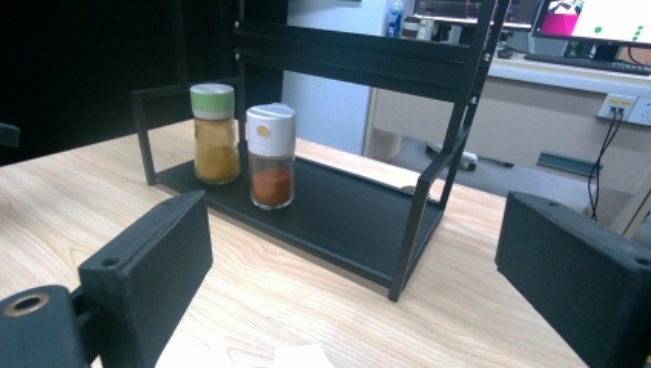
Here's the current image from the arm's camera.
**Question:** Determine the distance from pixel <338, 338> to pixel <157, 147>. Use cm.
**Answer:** 56.1 cm

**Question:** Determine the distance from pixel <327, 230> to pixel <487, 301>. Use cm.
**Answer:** 19.9 cm

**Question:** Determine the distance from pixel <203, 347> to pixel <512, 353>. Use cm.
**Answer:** 27.8 cm

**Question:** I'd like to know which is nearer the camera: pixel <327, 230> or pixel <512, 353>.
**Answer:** pixel <512, 353>

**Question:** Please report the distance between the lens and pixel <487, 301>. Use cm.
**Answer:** 36.6 cm

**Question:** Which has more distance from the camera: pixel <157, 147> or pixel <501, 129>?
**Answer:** pixel <501, 129>

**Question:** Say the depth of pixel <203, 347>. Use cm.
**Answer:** 28.2 cm

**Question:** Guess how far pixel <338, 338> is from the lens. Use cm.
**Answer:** 30.7 cm

